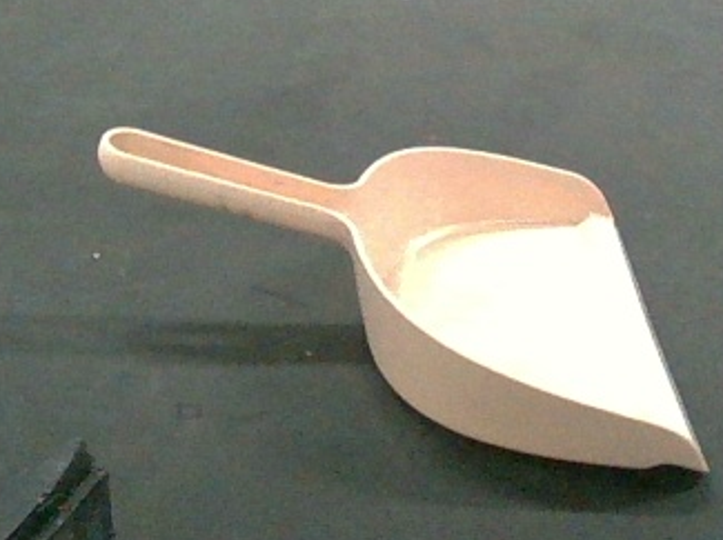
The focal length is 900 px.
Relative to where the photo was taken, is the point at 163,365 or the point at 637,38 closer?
the point at 163,365

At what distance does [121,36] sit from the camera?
0.910 metres

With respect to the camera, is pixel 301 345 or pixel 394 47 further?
pixel 394 47

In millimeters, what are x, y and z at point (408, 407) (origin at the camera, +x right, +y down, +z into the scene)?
(22, 65, 423)

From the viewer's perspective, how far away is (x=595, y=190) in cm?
57.8

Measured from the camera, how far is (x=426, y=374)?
15.47 inches

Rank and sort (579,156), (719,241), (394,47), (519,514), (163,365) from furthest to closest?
(394,47) > (579,156) > (719,241) > (163,365) > (519,514)

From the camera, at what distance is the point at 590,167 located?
2.183 feet

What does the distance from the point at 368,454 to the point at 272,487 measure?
0.045 m

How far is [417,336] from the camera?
38.4 centimetres

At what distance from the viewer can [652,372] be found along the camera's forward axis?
43.8 cm

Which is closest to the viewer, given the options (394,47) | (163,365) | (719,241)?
(163,365)

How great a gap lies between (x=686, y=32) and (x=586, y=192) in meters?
0.512

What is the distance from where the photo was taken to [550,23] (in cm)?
99.5

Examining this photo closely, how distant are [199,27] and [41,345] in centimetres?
56.1

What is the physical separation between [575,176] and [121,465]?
1.105ft

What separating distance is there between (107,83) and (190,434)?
0.474m

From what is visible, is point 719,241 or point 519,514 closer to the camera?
point 519,514

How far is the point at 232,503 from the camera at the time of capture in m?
0.374

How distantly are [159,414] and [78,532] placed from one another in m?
0.331

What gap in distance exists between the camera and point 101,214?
580 mm

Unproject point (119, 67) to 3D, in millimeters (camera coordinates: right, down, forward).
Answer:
(-220, -186, 829)

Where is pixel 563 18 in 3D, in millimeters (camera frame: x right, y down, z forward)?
(233, -290, 1015)
